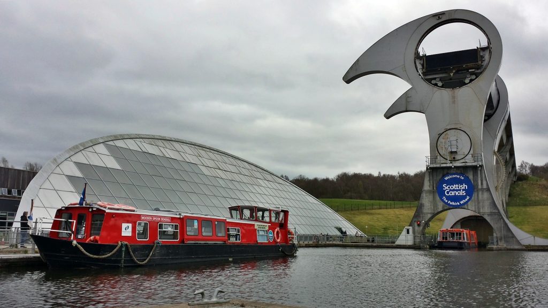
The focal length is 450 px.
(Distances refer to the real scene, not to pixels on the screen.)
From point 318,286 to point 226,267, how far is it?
905 cm

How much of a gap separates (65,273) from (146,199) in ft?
52.0

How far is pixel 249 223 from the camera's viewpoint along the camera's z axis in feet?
115

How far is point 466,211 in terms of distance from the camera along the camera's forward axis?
212 feet

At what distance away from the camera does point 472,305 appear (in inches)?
616

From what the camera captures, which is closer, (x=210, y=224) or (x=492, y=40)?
(x=210, y=224)

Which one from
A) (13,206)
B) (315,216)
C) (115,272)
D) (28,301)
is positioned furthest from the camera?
(315,216)

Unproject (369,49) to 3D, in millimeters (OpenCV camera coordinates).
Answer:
(11633, -12741, 55094)

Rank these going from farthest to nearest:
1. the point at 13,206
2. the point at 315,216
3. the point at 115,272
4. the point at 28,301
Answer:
the point at 315,216 > the point at 13,206 > the point at 115,272 > the point at 28,301

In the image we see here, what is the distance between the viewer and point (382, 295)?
57.7 feet

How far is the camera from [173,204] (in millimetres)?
39812

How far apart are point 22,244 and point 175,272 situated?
990cm

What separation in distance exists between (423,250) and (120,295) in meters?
39.7

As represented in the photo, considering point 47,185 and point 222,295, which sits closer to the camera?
point 222,295

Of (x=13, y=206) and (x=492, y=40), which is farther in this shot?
(x=492, y=40)

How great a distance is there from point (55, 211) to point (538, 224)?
7236cm

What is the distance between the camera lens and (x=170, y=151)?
167 feet

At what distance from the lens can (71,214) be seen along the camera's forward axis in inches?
992

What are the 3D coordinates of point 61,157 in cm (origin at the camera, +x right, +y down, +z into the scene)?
(-1680, 28, 3581)

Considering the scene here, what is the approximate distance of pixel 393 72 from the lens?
5375cm

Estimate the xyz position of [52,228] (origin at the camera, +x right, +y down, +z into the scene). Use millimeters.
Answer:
(-12955, 4360, 26422)

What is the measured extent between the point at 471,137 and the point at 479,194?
6.37 metres

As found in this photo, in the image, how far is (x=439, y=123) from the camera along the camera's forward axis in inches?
2019
